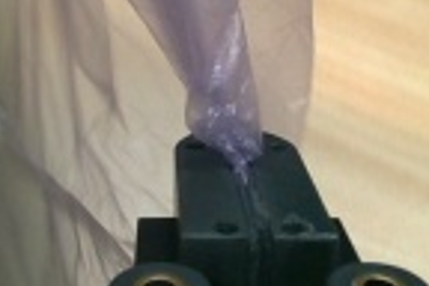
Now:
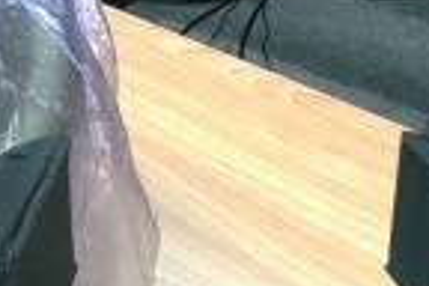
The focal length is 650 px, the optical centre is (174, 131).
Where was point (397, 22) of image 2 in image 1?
out of view
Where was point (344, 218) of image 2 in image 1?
[405, 65]
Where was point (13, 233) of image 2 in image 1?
on the gripper
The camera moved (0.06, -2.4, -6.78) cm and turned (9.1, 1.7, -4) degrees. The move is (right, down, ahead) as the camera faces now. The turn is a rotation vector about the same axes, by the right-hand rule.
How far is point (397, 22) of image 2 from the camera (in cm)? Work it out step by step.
Match in image 1: out of view, so can't triangulate
Estimated depth ≈ 165.1 cm
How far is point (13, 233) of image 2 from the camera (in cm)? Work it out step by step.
Match in image 1: it moves with the camera, so can't triangulate
Estimated depth ≈ 7.1 cm
